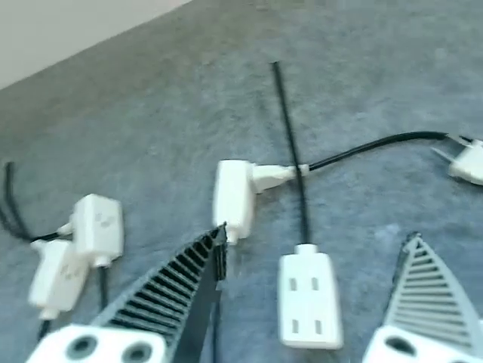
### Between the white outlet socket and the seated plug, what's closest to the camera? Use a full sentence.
In this photo, of the white outlet socket and the seated plug, the one closer to the camera is the white outlet socket.

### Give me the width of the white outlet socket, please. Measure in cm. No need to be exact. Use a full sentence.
To grasp the white outlet socket, the gripper must open about 4 centimetres.

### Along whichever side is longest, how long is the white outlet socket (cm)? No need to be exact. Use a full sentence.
Tip to tip, the white outlet socket measures about 6 centimetres.

